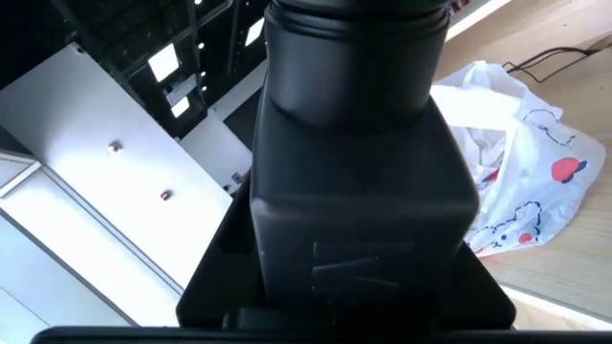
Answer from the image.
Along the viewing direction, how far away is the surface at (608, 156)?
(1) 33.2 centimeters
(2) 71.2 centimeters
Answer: 1
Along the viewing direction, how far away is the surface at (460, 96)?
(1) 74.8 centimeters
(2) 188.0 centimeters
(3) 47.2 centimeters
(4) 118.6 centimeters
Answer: 3
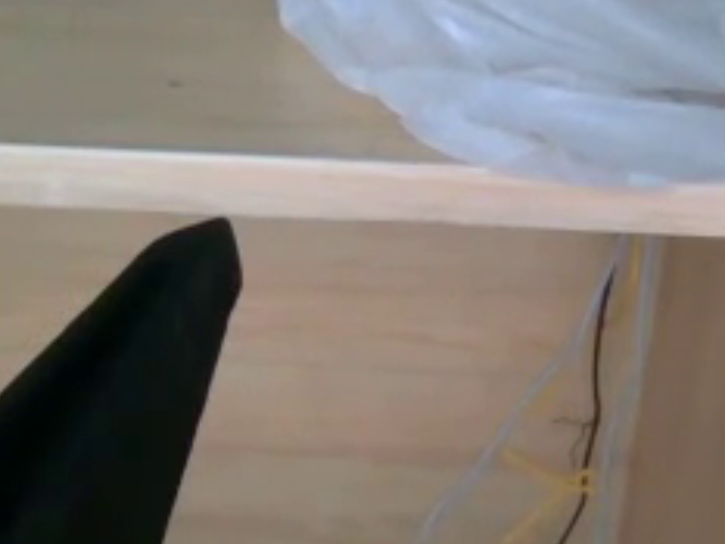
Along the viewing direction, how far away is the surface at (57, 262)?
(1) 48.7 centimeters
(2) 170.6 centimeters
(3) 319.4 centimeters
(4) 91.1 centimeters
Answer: 4
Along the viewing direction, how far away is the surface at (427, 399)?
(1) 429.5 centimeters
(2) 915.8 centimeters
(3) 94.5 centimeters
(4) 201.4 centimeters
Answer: 3
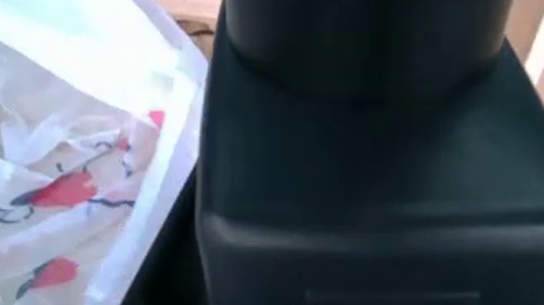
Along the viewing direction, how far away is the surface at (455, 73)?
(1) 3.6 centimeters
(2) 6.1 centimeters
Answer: 2
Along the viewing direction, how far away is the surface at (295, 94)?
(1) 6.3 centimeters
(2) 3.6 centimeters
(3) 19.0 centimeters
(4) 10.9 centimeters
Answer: 1
